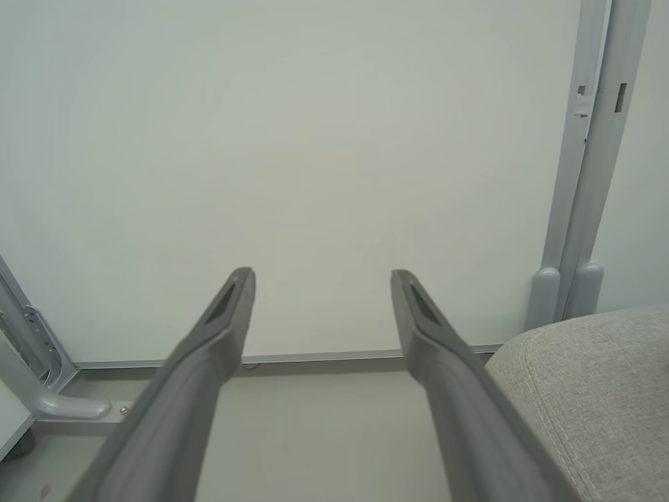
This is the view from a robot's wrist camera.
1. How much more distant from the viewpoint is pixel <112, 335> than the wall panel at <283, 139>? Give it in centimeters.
18.9
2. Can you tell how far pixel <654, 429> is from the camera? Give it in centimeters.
20.7
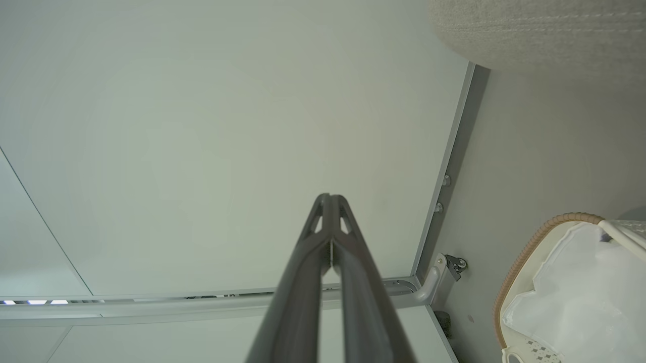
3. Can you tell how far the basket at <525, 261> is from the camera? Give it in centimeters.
37.6
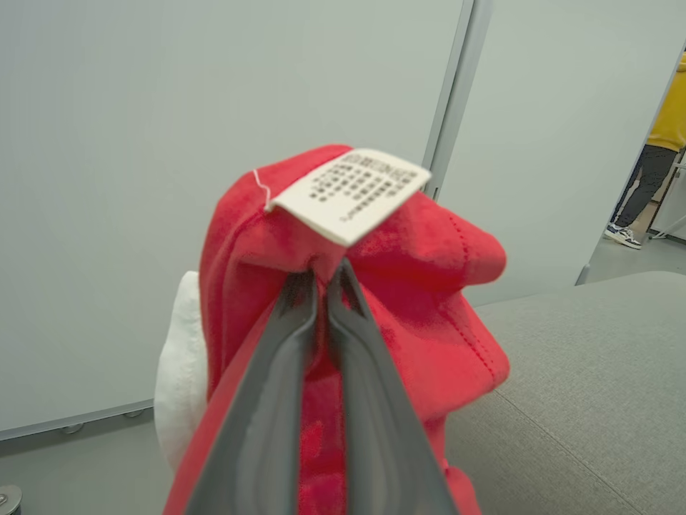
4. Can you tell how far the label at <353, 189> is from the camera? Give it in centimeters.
7.4
